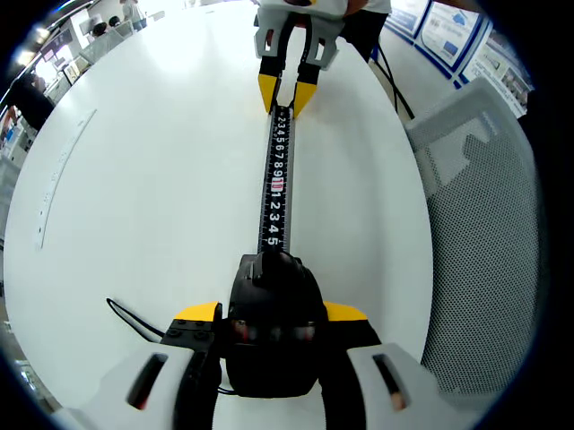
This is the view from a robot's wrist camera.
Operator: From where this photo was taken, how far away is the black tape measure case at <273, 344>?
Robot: 6.3 centimeters.
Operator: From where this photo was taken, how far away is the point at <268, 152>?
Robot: 17.2 centimeters.
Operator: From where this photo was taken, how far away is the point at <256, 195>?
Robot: 16.6 centimeters.
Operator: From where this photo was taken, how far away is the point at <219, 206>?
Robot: 16.0 centimeters.
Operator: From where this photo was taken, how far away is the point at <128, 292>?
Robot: 12.6 centimeters.
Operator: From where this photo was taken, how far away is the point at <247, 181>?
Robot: 16.9 centimeters.
